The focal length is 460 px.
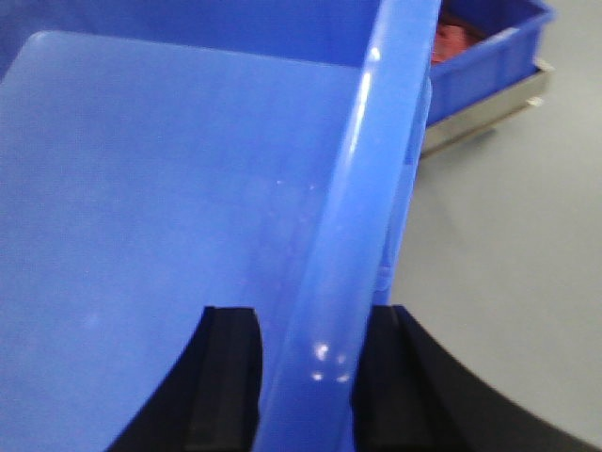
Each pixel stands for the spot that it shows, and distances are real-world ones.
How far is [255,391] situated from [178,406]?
2.1 centimetres

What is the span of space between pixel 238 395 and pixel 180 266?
0.20 metres

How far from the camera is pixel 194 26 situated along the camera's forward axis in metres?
0.33

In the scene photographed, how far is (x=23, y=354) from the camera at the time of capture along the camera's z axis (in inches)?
10.81

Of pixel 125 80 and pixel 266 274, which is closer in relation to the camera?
pixel 266 274

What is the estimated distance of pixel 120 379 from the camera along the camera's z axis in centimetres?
25.9

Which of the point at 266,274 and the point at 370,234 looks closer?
the point at 370,234

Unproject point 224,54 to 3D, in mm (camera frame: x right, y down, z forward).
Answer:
(-55, -111, 337)

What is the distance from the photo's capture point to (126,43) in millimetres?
351

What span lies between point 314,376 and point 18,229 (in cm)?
27.7

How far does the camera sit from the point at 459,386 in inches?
3.10

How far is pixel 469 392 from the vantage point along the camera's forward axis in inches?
3.04

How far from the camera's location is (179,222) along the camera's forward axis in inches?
11.15

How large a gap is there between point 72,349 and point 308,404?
216 millimetres

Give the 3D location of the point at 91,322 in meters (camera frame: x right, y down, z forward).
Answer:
(-0.117, 0.065, 0.264)

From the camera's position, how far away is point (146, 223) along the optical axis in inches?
11.41

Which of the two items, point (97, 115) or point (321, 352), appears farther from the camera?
point (97, 115)
